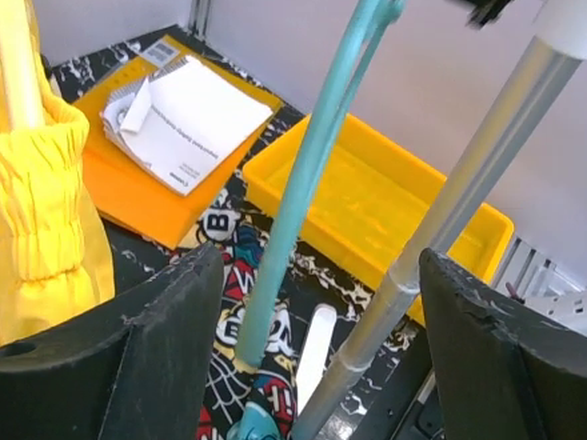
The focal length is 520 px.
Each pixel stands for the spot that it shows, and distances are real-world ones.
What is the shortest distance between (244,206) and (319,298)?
175 millimetres

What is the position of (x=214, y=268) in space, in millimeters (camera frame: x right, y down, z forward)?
(-21, 13, 141)

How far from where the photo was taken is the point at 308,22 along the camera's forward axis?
0.892 m

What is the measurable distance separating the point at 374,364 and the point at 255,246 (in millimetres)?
215

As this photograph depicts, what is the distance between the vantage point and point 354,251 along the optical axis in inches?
27.18

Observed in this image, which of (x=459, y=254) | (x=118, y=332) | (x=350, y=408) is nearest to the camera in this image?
(x=118, y=332)

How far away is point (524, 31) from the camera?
687 mm

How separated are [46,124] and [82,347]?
5.06 inches

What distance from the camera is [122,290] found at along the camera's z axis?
64.0cm

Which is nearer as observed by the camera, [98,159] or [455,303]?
[455,303]

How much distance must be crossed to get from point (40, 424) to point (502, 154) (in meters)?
0.200

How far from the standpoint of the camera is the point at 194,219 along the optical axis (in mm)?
724

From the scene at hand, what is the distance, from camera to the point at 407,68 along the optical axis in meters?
0.826

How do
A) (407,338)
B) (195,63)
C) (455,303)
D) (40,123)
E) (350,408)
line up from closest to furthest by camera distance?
(455,303), (40,123), (350,408), (407,338), (195,63)

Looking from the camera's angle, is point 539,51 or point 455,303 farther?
point 539,51

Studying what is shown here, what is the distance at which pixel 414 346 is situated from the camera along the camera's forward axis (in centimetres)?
69.5

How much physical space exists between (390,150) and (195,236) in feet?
1.161

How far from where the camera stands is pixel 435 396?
64.8 cm

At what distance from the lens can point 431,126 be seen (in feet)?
2.810

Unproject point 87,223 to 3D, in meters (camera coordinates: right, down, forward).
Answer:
(-0.076, 0.001, 0.197)

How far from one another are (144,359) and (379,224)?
2.425 ft

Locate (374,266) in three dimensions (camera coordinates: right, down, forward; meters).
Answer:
(0.107, 0.060, 0.686)

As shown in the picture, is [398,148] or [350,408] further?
[398,148]
